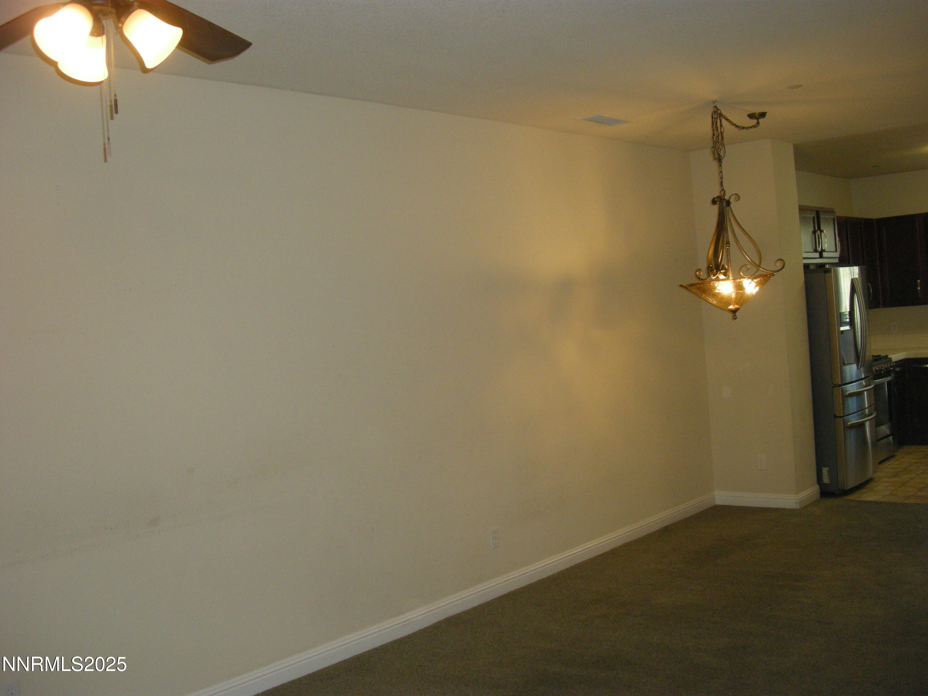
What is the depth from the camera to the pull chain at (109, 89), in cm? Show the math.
Opposite edges: (105, 17), (109, 156)
Physical span across the line of sight ≈ 30.9 cm
Span in pixels = √((109 - 105)² + (156 - 17)²) = 139 px
Focal length ≈ 990 px
Distance from the camera = focal length · physical span / span in pixels = 990 · 30.9 / 139 = 220.1 cm
